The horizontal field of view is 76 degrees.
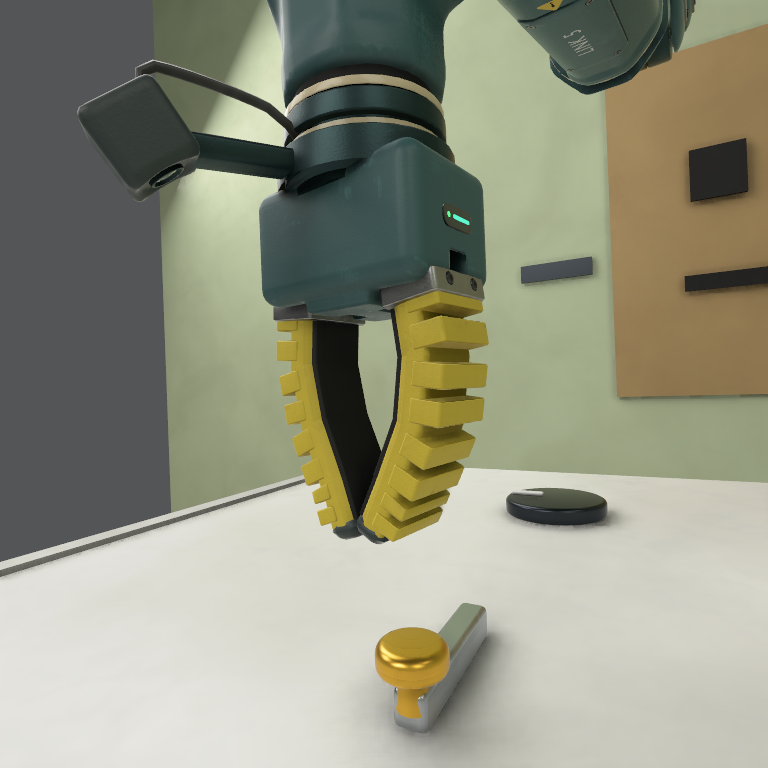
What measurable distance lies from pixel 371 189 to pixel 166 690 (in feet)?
0.719

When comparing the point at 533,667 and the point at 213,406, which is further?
the point at 213,406

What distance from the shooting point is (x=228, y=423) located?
208.7 cm

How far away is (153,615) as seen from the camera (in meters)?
0.279

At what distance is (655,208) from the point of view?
1303mm

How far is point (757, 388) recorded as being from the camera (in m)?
1.204

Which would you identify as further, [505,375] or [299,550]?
[505,375]

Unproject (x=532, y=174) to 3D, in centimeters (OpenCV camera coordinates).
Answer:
(44.7, -63.0, 146.5)

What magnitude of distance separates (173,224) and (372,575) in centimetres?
230.4

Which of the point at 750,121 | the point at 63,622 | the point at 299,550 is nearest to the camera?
the point at 63,622

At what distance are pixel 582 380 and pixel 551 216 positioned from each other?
1.616 ft

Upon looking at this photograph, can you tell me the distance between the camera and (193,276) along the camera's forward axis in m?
2.177

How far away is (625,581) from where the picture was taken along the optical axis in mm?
300

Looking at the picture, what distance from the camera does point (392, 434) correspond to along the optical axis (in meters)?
0.172

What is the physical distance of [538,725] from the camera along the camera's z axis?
17.8cm

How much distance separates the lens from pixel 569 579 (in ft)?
1.006

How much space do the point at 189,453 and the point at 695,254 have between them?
204.2 centimetres

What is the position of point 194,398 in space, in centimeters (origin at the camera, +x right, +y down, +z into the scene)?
(-85.1, 6.5, 218.6)

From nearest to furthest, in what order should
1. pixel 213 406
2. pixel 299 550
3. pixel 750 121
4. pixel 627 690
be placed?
pixel 627 690 → pixel 299 550 → pixel 750 121 → pixel 213 406

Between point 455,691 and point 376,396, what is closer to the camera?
point 455,691

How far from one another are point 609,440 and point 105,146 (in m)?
1.449

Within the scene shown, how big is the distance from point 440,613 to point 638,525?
0.234 meters

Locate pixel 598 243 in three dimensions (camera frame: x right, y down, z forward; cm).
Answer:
(60.8, -39.8, 138.0)
